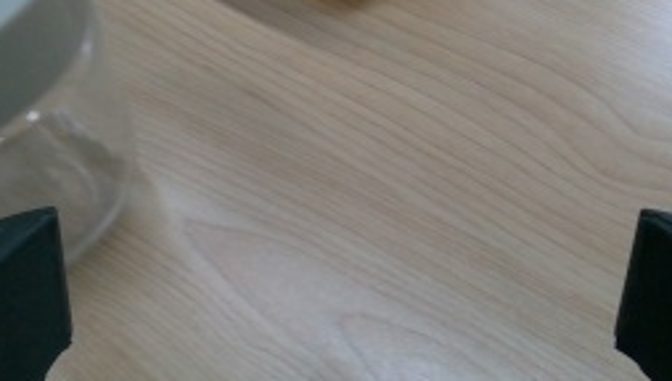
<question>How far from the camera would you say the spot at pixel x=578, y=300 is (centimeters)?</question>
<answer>about 16.9 cm</answer>
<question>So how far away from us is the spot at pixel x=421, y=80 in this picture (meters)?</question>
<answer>about 0.218 m</answer>
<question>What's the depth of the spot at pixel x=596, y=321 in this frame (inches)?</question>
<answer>about 6.5 in</answer>
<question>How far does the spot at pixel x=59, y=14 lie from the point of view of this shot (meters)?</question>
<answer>about 0.109 m</answer>
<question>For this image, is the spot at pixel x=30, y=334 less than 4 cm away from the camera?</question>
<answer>nope</answer>
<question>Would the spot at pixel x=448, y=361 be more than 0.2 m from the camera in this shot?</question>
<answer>nope</answer>
